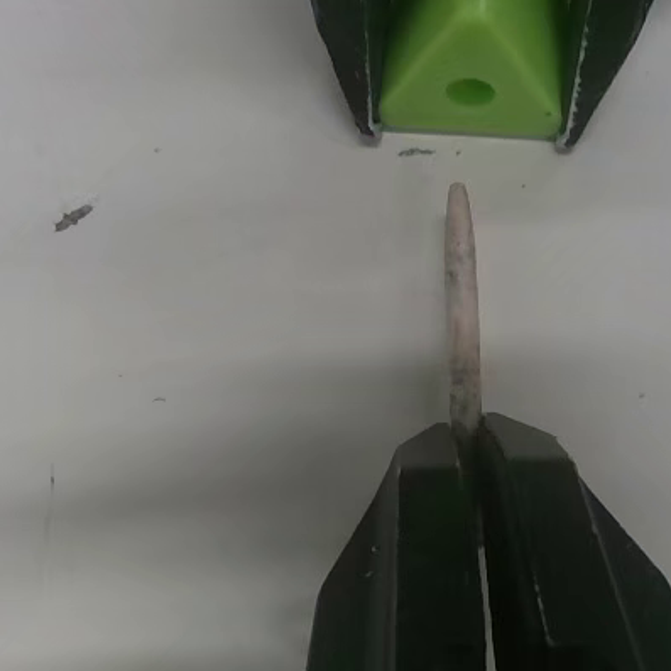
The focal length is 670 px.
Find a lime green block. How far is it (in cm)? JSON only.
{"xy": [474, 39], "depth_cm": 9.1}
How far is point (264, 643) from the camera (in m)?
0.099
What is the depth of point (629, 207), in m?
0.106
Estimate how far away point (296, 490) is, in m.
0.102
